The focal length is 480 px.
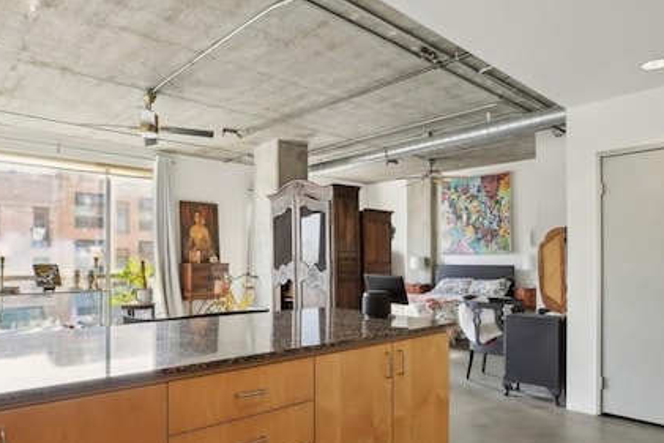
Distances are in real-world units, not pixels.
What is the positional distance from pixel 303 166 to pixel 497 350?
3.51 metres

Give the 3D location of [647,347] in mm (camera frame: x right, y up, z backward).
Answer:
(2426, -986, -3757)

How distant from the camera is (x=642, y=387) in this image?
376 cm

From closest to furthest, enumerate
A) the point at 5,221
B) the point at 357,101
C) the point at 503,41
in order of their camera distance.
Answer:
the point at 503,41, the point at 357,101, the point at 5,221

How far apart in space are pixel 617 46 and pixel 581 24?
17.9 inches

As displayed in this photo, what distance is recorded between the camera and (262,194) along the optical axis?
21.5 feet

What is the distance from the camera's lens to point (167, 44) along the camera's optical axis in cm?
373

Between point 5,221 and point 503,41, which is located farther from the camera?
point 5,221

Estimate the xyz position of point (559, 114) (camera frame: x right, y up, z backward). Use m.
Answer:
(2.19, 1.02, -4.86)

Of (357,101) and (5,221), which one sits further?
(5,221)

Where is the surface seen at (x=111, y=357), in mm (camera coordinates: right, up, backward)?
(-754, -464, -1559)

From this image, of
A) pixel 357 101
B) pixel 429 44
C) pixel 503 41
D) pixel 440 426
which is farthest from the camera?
pixel 357 101

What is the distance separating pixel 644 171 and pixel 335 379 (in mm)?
3264

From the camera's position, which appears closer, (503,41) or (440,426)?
(440,426)

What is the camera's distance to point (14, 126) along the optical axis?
19.4 ft

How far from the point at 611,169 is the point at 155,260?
5912 mm

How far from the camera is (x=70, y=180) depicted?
22.2ft

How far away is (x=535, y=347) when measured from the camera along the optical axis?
443 centimetres

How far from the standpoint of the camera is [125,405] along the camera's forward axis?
132 centimetres

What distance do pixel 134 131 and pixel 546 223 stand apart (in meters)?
5.24

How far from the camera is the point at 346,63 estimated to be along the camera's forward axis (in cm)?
415

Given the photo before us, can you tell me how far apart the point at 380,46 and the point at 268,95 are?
1.46 metres

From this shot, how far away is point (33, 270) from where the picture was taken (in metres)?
6.21
